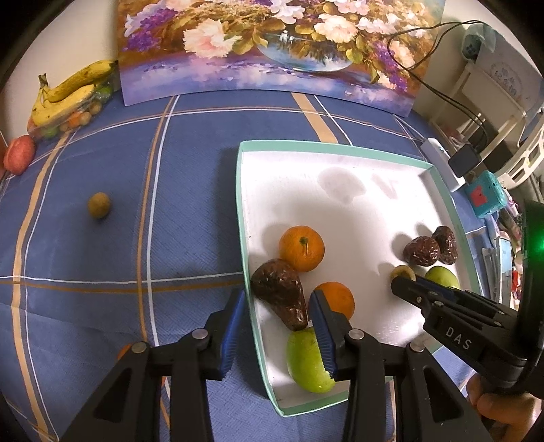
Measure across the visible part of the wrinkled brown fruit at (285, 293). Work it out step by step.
True size ≈ 2.7 cm
Edge pixels: (272, 307), (299, 279)
Size in the image = √((299 - 272)² + (307 - 279)²) = 39 px
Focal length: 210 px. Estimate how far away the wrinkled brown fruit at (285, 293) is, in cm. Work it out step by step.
Distance from the camera = focal length × true size / size in the image = 210 × 2.7 / 39 = 14.5 cm
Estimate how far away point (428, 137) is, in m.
0.360
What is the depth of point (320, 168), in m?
0.221
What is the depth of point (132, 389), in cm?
4.1
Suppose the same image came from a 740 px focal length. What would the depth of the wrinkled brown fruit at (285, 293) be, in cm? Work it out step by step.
Distance from the camera = focal length × true size / size in the image = 740 × 2.7 / 39 = 51.2 cm
